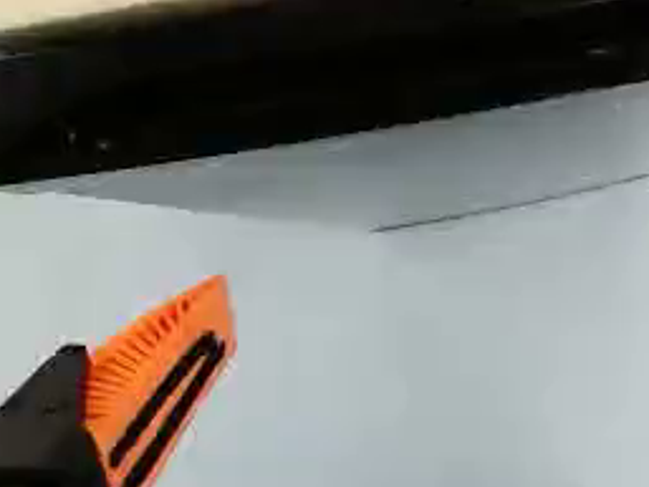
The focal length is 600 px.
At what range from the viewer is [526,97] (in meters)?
0.169

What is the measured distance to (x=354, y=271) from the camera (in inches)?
37.66

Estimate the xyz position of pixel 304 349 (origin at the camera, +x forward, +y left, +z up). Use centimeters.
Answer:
(97.2, 2.2, -15.7)

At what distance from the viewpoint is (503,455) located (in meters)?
0.911

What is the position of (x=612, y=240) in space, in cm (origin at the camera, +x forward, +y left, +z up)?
(87.4, -44.4, -0.2)

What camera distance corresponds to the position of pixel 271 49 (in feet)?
0.568

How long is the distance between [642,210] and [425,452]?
494 mm

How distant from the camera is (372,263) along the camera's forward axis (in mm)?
951

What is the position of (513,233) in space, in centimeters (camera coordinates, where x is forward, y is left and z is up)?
(90.5, -29.3, 1.3)

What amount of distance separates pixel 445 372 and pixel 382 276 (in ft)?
0.566

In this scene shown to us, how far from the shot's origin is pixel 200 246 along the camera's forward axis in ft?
3.313

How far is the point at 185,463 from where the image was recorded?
1006mm

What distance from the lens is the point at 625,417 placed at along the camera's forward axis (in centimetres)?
87.5

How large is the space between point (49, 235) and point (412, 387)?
612 millimetres

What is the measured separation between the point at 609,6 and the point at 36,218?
105.4 cm

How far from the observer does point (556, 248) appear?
0.892 m

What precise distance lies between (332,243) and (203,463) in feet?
1.206

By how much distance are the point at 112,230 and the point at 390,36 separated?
0.937 meters
